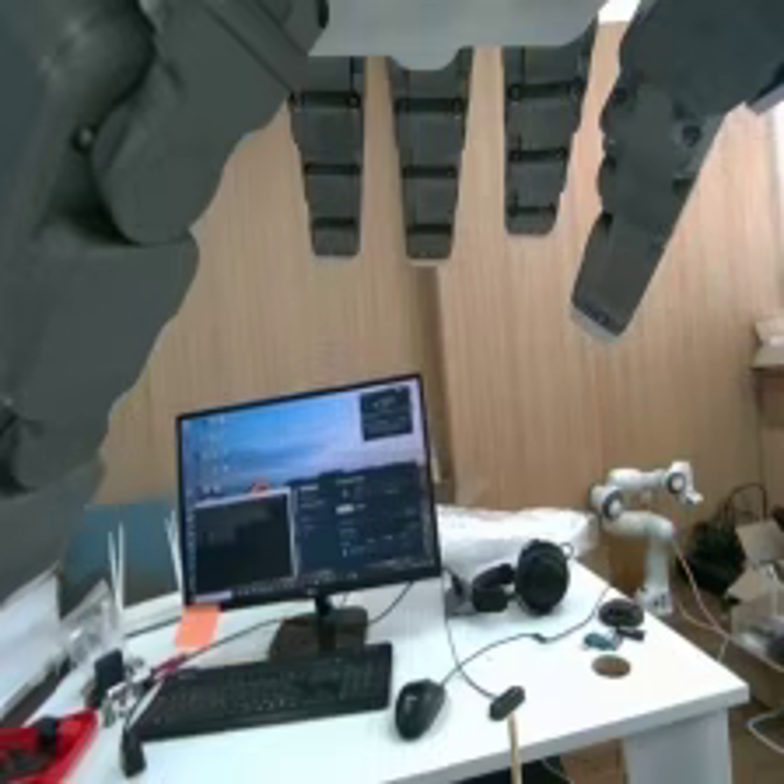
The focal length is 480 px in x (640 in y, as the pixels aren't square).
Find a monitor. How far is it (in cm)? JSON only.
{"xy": [330, 491], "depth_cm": 100.9}
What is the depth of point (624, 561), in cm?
273.5
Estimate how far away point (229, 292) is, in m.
2.689
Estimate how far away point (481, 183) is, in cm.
258.7
